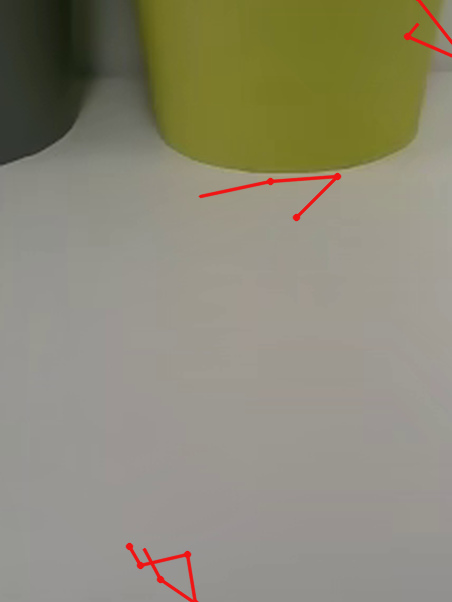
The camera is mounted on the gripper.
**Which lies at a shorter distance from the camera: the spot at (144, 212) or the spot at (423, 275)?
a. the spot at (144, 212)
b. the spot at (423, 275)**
b.

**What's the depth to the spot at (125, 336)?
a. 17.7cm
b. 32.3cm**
b.

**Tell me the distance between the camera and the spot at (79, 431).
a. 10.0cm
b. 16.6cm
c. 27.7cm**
c.

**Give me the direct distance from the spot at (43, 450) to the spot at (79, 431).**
1.4cm

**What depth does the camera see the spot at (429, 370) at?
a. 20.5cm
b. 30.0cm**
b.

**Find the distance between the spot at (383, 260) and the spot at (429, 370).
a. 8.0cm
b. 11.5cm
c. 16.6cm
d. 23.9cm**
a.

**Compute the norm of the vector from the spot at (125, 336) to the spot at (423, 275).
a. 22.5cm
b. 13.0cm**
b.

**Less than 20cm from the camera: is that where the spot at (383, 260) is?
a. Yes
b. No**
b.

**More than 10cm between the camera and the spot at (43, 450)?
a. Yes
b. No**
a.

